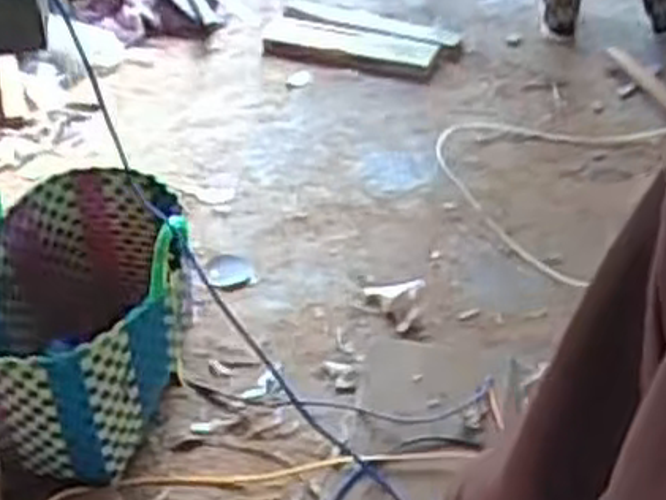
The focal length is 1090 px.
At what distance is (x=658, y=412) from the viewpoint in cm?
23.4

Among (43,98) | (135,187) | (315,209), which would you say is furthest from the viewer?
(43,98)

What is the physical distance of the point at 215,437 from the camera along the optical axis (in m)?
1.857

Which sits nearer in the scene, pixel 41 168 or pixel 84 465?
pixel 84 465

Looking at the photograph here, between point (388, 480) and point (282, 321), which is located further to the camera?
point (282, 321)

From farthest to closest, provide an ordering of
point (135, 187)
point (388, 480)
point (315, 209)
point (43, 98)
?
point (43, 98)
point (315, 209)
point (135, 187)
point (388, 480)

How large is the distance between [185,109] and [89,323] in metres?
0.827

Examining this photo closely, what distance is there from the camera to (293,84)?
2.847 metres

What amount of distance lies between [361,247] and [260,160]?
0.410 metres

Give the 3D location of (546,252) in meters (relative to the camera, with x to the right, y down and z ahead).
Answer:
(0.467, 0.007, 2.375)

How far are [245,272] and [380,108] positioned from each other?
29.32 inches

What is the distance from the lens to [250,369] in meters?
1.955

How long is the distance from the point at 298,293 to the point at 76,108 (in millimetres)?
884

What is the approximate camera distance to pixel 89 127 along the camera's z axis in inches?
106.22

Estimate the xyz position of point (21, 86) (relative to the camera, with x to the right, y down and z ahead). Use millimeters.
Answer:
(-777, -404, 2774)

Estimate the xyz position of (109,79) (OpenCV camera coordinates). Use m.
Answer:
(-0.575, -0.435, 2.870)

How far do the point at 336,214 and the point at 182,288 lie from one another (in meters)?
0.738

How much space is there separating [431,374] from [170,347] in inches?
18.44

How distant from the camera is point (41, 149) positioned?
2.610 meters

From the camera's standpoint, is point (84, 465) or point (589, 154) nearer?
point (84, 465)

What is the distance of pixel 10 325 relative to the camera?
1863mm

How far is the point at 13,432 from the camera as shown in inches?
66.88

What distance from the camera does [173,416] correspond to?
1.878 m
